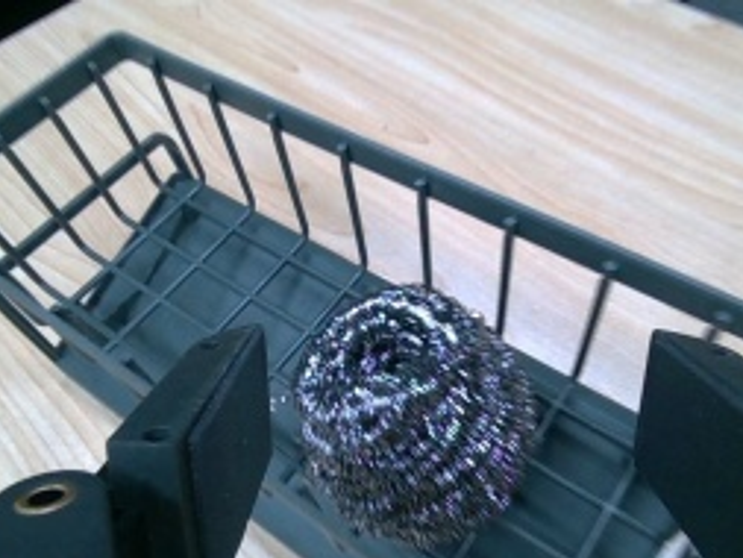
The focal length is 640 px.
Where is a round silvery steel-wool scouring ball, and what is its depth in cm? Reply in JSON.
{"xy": [412, 395], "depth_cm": 13.8}
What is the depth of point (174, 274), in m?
0.252
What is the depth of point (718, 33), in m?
0.346
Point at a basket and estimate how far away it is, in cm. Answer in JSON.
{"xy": [162, 212], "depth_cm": 26.2}
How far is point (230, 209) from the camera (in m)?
0.259
